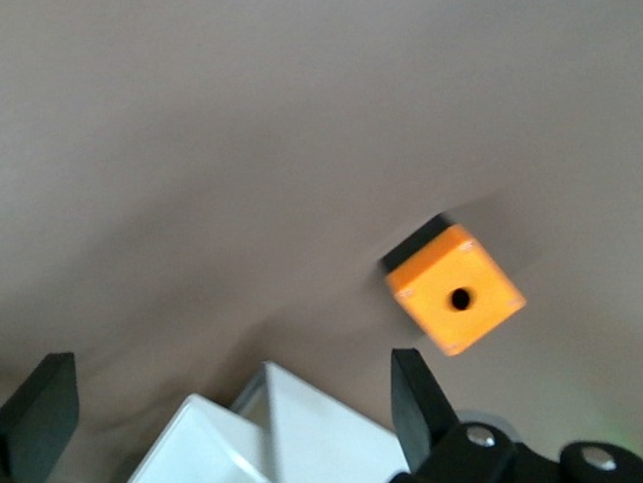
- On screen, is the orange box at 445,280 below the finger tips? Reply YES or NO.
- NO
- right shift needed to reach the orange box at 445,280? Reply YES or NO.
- YES
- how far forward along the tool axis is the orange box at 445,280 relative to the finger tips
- 10in
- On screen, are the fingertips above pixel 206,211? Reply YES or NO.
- NO
